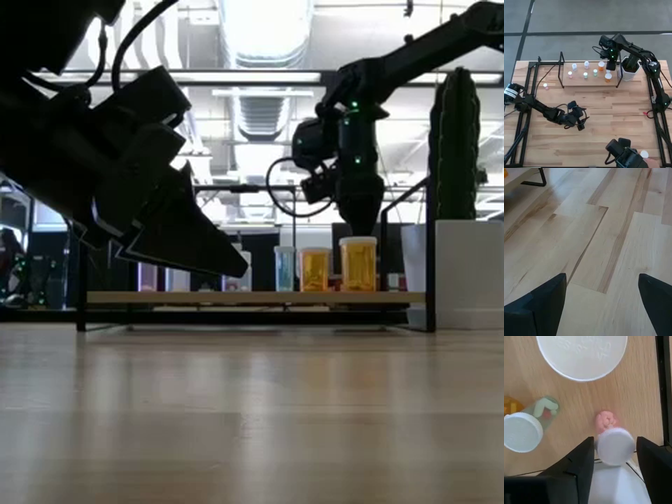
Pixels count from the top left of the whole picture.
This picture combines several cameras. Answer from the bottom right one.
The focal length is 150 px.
Given the wrist camera frame, should the end effector be moved up or down to point directly at the large white cap at (581, 354)? Head up to aim at the large white cap at (581, 354).
Which of the small pink bottle at (613, 441) and the green bottle at (526, 427) sits nearer to my fingertips? the small pink bottle
need to line the fingers up with the large white cap at (581, 354), which way, left or right? Left, I think.
